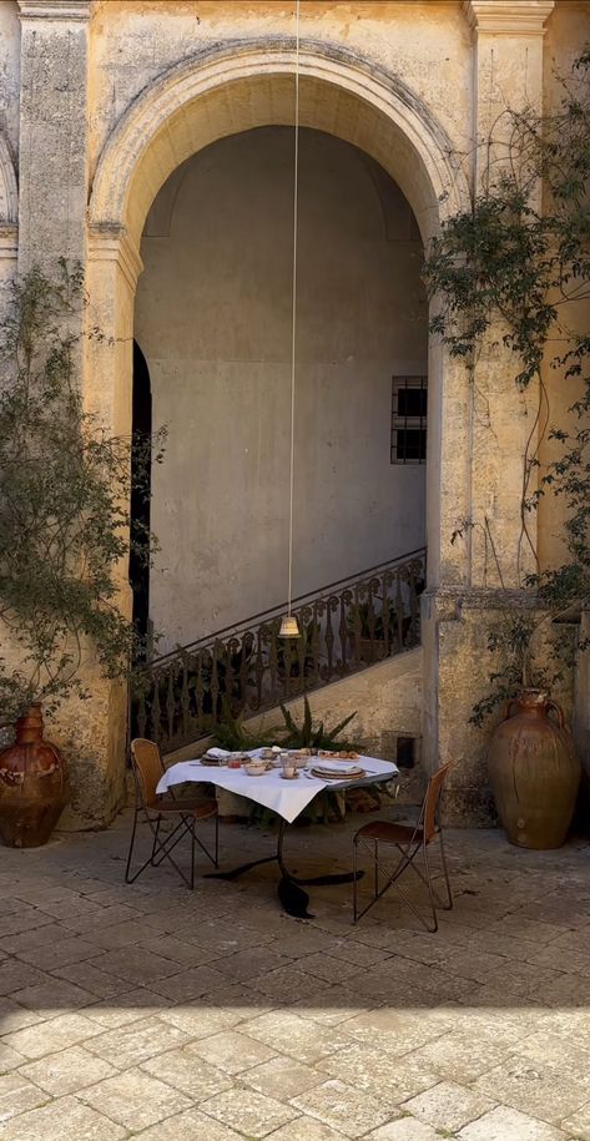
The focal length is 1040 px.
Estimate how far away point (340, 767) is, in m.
6.457
